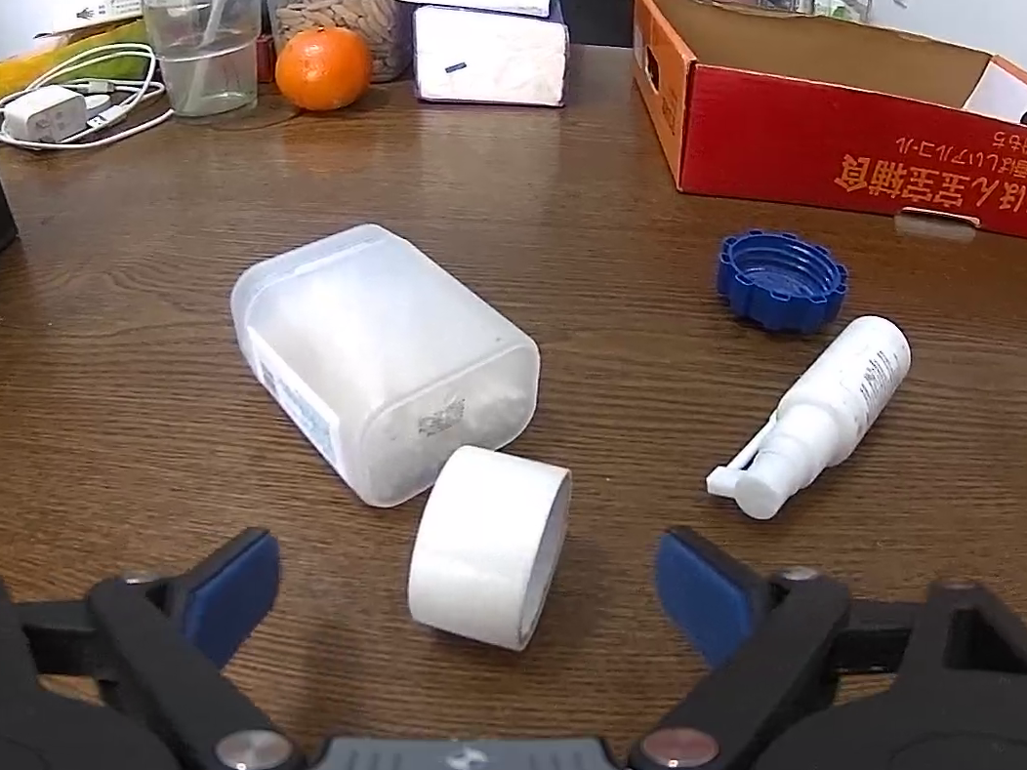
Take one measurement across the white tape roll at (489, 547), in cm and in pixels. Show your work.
Physical span: about 4.2 cm
Opposite edges: (463, 636), (512, 456)
Span in the image = sqrt((512 - 463)^2 + (636 - 456)^2) = 187 px
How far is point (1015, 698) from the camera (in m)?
0.055
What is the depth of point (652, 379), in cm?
25.2
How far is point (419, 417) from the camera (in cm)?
19.7
